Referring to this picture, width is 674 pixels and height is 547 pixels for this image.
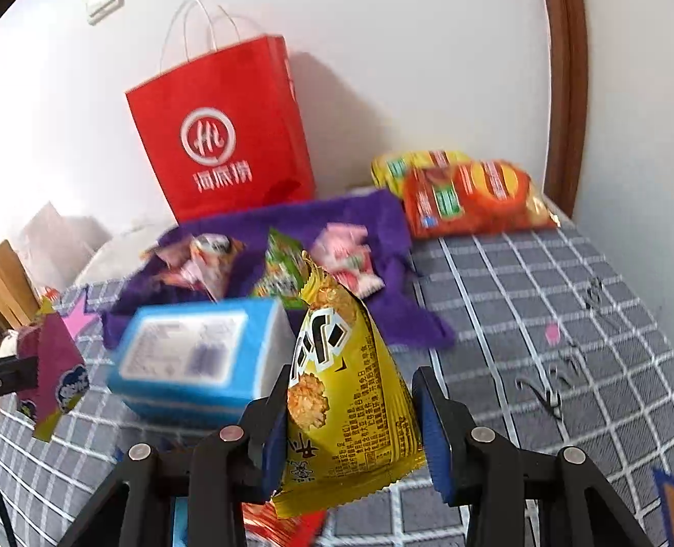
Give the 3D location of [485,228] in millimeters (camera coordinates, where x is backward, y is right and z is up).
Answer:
(-345, 176, 56)

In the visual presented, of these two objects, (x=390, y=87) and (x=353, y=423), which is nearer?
(x=353, y=423)

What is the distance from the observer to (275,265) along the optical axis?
11.84 inches

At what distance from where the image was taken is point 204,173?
420mm

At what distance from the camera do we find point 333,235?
0.360m

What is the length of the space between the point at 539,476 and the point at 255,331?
194mm

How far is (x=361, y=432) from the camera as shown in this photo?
0.270ft

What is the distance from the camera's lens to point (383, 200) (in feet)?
1.247

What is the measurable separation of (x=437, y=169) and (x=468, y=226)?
0.275ft

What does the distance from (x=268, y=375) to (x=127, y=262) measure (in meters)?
0.446

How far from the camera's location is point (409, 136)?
49.9 centimetres

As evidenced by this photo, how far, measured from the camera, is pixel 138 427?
221 mm

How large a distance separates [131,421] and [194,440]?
0.082m

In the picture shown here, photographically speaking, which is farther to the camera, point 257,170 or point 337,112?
point 337,112

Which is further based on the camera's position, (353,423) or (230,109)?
(230,109)

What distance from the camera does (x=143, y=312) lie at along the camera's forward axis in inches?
10.08

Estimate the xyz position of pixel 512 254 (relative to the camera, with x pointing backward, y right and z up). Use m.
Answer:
(-0.320, 0.200, 0.025)
